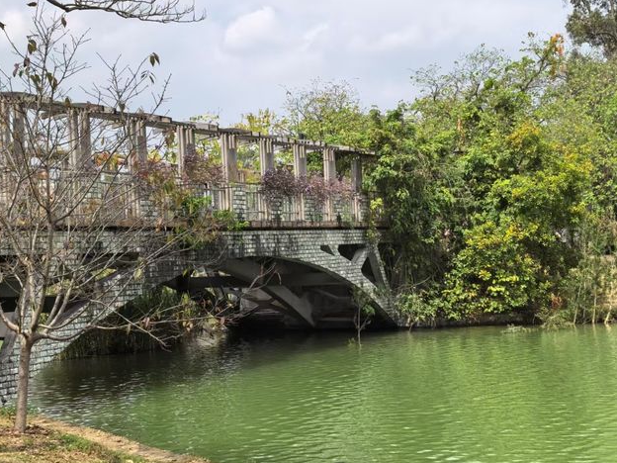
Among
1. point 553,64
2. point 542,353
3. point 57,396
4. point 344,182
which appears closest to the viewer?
point 57,396

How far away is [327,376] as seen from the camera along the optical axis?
14.0 meters

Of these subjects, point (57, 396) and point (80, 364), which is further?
point (80, 364)

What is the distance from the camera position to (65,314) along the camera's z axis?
1157 centimetres

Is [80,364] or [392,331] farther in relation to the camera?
[392,331]

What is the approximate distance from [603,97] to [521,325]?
408 inches

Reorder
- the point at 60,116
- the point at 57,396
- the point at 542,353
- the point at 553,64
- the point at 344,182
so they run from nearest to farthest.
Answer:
the point at 60,116
the point at 57,396
the point at 542,353
the point at 344,182
the point at 553,64

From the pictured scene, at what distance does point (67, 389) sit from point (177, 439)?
16.8 feet

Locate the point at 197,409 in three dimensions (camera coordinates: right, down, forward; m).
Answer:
(-1.69, 2.69, 11.09)

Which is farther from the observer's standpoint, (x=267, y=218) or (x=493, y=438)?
(x=267, y=218)

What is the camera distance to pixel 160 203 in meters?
9.41

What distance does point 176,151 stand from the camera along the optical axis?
46.4ft

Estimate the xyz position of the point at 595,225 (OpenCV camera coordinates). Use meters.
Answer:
(8.25, -0.18, 21.07)

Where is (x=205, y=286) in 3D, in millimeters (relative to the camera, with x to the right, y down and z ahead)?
(-2704, 1436, 19161)

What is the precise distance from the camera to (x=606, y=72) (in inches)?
1056

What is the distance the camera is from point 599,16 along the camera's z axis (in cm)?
3560

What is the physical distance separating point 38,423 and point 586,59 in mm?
27287

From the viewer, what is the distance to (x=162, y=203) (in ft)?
32.2

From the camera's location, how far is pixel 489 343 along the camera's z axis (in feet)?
55.6

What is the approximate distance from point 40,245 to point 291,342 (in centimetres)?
1086

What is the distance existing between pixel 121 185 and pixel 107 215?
60 cm

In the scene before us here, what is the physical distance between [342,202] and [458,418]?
9.81m

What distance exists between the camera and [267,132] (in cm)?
3204
